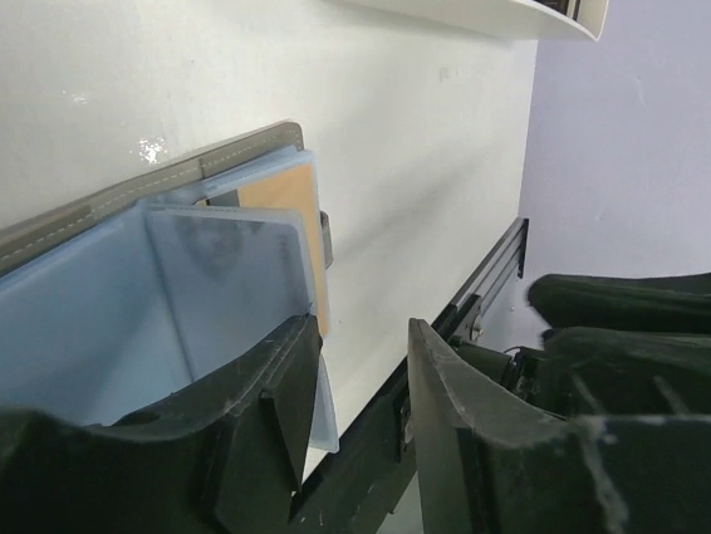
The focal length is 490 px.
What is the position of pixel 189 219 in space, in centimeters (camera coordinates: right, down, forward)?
(-4.9, -1.4, 14.9)

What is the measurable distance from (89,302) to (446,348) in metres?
0.100

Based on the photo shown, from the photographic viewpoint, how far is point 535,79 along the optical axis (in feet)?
1.977

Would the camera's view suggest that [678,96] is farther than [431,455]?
Yes

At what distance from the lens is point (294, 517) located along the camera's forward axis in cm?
28.9

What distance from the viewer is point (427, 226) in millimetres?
375

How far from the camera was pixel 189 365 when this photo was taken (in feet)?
0.575

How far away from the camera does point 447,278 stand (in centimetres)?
44.3

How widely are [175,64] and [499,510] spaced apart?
0.517 feet

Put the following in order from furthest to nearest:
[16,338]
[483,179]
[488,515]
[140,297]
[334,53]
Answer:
[483,179] > [334,53] > [140,297] > [16,338] > [488,515]

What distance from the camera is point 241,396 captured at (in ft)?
0.280

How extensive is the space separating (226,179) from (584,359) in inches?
5.39

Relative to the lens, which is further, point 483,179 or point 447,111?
point 483,179

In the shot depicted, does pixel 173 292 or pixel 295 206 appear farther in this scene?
pixel 295 206

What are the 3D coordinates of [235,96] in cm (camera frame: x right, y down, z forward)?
(-4.4, -6.3, 18.2)

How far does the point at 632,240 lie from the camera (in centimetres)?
62.5

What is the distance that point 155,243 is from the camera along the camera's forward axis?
155 mm

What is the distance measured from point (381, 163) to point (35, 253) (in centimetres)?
19.3

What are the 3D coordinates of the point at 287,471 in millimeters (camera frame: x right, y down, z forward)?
(-15, 44, 106)

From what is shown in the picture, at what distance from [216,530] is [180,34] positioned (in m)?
0.146

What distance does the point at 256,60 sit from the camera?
0.187m

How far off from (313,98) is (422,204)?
15.3cm

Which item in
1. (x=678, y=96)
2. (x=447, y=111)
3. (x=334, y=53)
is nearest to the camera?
(x=334, y=53)
